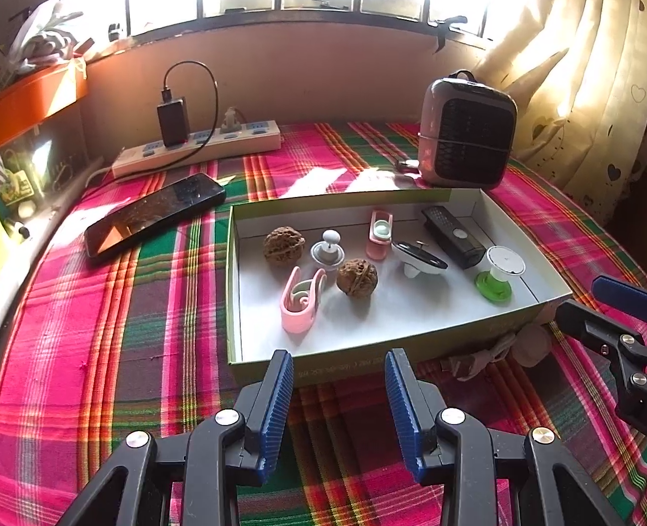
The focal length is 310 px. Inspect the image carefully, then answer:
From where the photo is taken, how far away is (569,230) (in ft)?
1.00

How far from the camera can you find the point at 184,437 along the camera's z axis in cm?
7.1

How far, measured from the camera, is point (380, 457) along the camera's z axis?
136 mm

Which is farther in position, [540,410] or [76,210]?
[76,210]

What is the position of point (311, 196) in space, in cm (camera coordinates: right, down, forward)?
(-1.0, -5.4, 24.9)

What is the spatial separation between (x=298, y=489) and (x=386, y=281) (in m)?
0.15

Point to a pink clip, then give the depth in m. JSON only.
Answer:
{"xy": [301, 296], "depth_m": 0.199}

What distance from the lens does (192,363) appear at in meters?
0.17

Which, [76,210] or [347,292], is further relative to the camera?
[76,210]

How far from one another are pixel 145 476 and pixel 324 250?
0.611 ft

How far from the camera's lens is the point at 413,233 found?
0.27 meters

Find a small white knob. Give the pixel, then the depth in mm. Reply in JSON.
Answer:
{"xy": [328, 248], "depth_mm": 224}

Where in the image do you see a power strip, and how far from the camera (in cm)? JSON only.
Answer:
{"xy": [246, 142], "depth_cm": 39.3}

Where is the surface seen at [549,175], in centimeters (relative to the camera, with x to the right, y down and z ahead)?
(56.1, -22.8, 59.7)

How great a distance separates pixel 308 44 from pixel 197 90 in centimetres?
21.1

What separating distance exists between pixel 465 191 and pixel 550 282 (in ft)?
0.40

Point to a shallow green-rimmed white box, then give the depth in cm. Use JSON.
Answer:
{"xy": [404, 314], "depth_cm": 20.4}

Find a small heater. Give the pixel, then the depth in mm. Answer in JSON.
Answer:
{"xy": [468, 135], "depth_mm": 294}

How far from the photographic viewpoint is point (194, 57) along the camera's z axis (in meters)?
0.41

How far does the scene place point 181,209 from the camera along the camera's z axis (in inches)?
11.03

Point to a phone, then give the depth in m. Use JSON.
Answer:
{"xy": [155, 219], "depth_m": 0.268}

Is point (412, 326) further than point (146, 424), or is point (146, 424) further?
point (412, 326)

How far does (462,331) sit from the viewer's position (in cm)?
15.9
